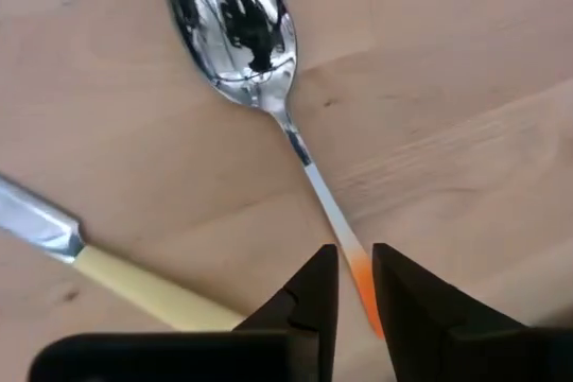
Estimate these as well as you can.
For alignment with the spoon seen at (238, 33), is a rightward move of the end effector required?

No

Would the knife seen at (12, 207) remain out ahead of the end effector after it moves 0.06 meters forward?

No

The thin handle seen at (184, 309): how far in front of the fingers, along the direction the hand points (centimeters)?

The thin handle seen at (184, 309) is 3.5 centimeters ahead.

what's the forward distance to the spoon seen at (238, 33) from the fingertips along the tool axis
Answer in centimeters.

Around 4.6 centimeters to go.

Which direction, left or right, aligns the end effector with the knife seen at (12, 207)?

I'd say left.

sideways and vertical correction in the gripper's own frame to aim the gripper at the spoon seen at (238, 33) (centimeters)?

The in-plane displacement from the gripper axis to the spoon seen at (238, 33) amounts to 4.1 centimeters to the left and 6.8 centimeters up.

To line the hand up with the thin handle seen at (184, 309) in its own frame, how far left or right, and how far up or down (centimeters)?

To line the gripper up with the thin handle seen at (184, 309) in its own frame, it should move 7.4 centimeters to the left and 5.0 centimeters down.

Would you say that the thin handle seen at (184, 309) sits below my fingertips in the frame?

Yes.

